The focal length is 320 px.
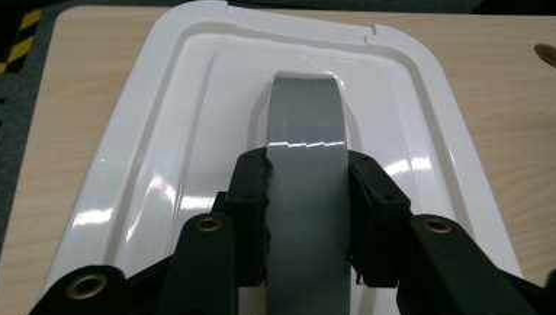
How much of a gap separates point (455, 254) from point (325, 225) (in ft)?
0.124

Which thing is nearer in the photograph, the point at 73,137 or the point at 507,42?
the point at 73,137

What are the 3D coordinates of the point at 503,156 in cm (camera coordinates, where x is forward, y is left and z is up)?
(27.9, -20.1, 0.1)

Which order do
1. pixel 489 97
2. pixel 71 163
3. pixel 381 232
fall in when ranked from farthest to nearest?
pixel 489 97
pixel 71 163
pixel 381 232

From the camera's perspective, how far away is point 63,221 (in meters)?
0.189

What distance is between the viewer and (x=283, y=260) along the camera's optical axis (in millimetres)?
92

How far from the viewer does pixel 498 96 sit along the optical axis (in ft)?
1.072

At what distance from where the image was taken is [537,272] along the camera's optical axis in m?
0.221

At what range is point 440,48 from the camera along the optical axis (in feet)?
1.174

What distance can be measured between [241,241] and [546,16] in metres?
0.578

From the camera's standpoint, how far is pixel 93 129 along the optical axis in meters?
0.226

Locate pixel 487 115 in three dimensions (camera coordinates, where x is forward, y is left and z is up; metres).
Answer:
(0.307, -0.204, 0.041)

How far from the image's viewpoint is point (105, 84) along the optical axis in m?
0.251

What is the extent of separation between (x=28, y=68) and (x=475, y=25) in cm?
124.1

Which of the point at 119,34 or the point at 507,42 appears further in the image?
the point at 507,42

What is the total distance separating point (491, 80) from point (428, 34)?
8.7cm

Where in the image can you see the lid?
[180, 132]

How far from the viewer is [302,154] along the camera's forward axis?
0.100 m
